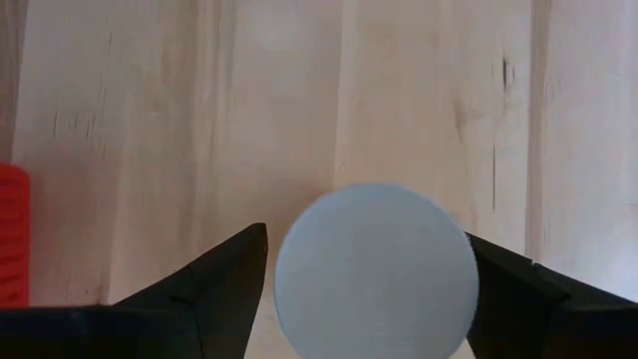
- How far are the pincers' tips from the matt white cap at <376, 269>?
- I'd put it at 1.6 inches.
